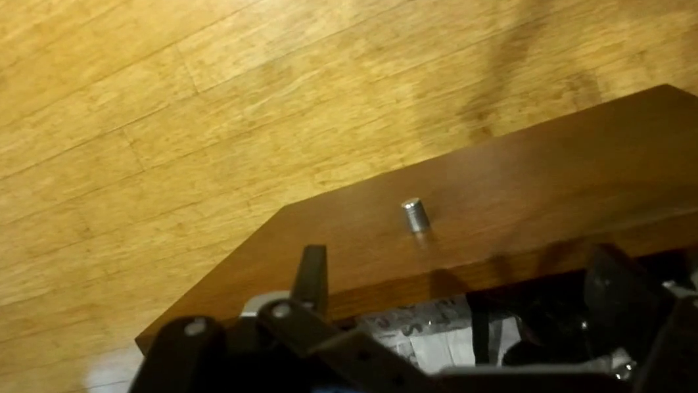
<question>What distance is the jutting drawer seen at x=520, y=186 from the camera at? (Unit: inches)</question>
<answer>Around 11.2 inches.</answer>
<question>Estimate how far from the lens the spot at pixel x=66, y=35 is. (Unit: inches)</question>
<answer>55.0 inches, roughly.</answer>
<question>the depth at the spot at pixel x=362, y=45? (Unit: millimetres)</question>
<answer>Looks like 1161 millimetres.</answer>
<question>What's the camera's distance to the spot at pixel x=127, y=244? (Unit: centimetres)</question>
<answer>The camera is 160.4 centimetres from the spot at pixel x=127, y=244.</answer>
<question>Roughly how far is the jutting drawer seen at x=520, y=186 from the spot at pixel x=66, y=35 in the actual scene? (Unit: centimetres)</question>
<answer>Close to 149.7 centimetres.</answer>
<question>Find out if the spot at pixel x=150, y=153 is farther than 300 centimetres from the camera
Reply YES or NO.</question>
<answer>NO</answer>
